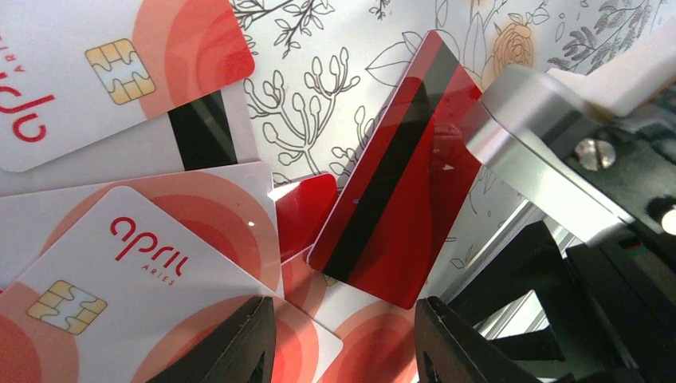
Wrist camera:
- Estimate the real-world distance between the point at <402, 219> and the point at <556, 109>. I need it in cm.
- 6.3 cm
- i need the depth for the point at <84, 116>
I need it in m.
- 0.068 m
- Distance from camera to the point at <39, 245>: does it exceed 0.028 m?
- yes
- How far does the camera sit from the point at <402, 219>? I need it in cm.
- 12.1 cm
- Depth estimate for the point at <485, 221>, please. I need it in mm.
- 151 mm
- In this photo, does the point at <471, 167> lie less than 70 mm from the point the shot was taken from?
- no
